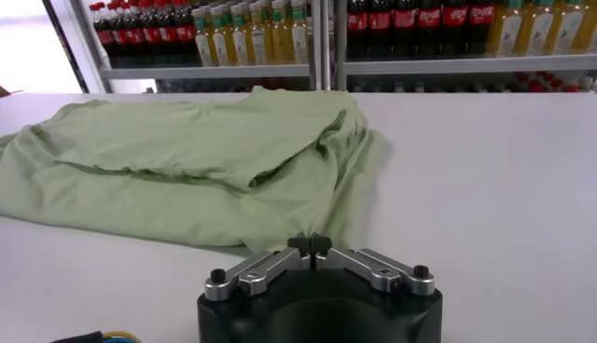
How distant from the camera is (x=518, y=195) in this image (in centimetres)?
26.8

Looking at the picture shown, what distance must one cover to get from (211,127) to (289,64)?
671 millimetres

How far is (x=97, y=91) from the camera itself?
2.10 meters

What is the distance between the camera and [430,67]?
0.94 metres

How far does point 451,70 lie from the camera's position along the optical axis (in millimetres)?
934

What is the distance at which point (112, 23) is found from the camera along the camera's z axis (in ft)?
3.75

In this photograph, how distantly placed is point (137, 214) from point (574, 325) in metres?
0.34

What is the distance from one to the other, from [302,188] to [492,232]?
0.16 m

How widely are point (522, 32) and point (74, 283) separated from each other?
1.13 m

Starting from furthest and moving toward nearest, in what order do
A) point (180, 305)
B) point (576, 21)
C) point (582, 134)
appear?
point (576, 21) > point (582, 134) > point (180, 305)

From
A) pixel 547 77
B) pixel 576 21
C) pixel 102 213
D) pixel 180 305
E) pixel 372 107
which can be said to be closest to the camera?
pixel 180 305

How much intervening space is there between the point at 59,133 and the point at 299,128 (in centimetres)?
38.8

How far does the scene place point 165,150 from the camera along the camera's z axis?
1.285 ft

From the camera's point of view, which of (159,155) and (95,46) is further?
(95,46)

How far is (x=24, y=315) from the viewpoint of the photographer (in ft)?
0.66

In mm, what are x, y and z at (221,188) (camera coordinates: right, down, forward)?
(-83, 16, 317)

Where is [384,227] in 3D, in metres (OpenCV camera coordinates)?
(0.067, 0.044, 0.247)

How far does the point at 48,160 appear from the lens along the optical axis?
399mm

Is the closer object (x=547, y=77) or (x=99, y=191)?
(x=99, y=191)

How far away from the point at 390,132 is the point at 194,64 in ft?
3.26

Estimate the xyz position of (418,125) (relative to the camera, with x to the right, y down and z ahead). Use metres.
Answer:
(0.154, -0.063, 0.404)

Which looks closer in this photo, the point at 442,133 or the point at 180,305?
the point at 180,305

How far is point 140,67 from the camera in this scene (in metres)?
1.21
